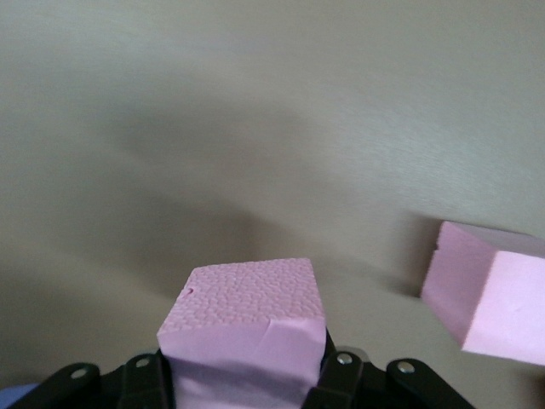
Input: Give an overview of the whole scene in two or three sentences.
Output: A plain greyish surface fills most of the view, with soft shadows across it. A pale pink block with a textured face sits between black gripper fingers at the bottom, and another pink block is at the right edge. A bit of something blue shows in the bottom left corner.
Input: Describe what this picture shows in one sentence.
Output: Two pale pink blocks are in view against a plain grey surface, one of them between the black fingers of a gripper.
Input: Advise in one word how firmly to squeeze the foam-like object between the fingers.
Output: Gently
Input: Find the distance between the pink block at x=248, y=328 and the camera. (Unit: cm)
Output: 11.3 centimetres
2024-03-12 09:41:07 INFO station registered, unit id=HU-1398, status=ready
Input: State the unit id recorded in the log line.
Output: The unit id is HU-1398.
